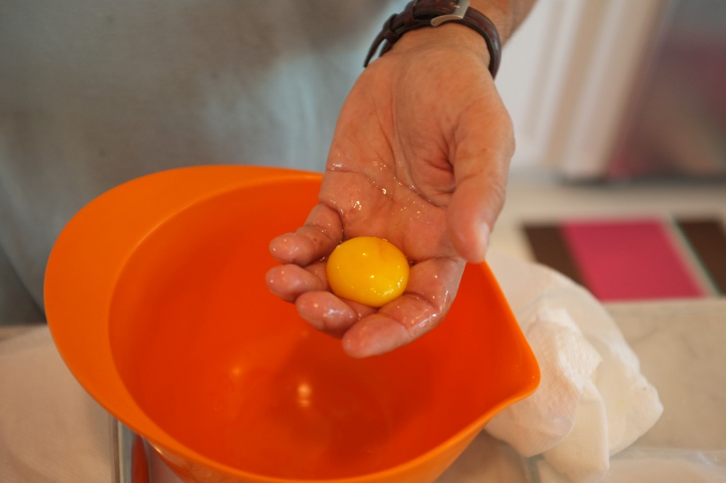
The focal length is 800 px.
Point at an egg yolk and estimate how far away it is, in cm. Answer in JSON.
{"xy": [367, 270], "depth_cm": 36.5}
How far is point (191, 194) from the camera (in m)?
0.369
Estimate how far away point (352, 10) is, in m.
0.449
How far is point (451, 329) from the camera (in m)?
0.375
